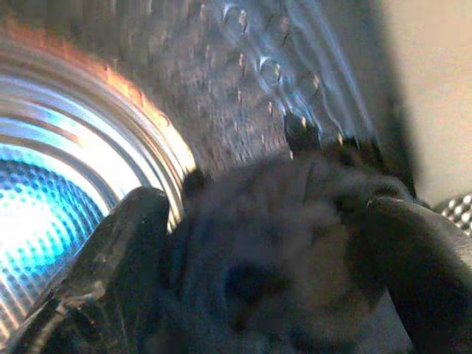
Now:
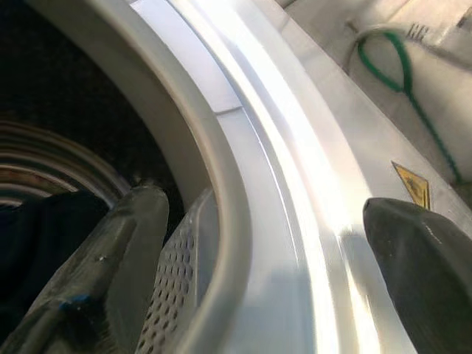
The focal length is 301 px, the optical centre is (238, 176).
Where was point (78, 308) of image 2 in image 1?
on the gripper
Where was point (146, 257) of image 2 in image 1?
on the gripper
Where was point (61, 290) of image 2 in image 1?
on the gripper
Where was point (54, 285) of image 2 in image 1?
on the gripper
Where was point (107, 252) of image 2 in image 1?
on the gripper
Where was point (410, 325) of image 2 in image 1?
on the gripper
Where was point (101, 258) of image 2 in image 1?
on the gripper
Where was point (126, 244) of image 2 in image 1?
on the gripper
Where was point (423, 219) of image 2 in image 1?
on the gripper
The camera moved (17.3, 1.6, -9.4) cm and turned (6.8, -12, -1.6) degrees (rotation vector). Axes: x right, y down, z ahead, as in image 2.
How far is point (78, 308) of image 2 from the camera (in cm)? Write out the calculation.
In image 1: it moves with the camera, so can't triangulate
Depth ≈ 5.5 cm
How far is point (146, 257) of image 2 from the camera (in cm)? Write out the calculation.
In image 1: it moves with the camera, so can't triangulate
Depth ≈ 7.7 cm
